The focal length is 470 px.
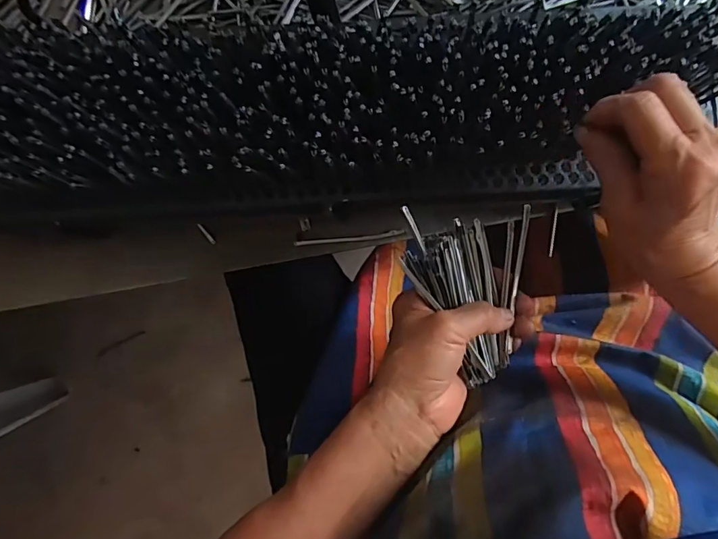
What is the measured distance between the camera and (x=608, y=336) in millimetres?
402

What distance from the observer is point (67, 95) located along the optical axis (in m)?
0.349

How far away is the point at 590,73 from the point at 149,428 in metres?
1.007

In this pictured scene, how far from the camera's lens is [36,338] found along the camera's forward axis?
3.729ft

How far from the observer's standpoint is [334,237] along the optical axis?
1.510ft

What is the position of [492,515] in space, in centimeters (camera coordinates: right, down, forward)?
(7.1, 12.8, 24.1)

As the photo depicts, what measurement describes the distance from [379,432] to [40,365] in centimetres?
113.6

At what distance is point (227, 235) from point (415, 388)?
255 mm

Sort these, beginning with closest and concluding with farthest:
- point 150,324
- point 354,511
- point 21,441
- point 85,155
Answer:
point 354,511 < point 85,155 < point 150,324 < point 21,441

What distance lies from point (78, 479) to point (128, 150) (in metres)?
0.931

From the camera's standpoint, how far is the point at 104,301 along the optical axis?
0.966 metres

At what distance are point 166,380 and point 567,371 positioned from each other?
2.798ft

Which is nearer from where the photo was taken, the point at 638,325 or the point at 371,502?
the point at 371,502

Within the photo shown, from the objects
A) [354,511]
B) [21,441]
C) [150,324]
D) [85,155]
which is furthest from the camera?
[21,441]

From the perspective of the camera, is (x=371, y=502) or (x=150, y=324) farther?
(x=150, y=324)

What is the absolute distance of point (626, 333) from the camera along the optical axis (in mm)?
401

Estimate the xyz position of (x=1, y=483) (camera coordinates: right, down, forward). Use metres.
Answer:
(-0.759, 0.460, 1.120)

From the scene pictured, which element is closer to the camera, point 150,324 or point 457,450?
point 457,450

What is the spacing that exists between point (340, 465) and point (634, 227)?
0.228 meters

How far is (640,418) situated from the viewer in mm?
297

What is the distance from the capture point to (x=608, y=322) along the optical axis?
0.400 m

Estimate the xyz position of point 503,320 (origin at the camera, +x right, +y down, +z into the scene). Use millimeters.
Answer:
(100, 34, 313)

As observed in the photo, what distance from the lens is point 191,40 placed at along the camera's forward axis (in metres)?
0.341
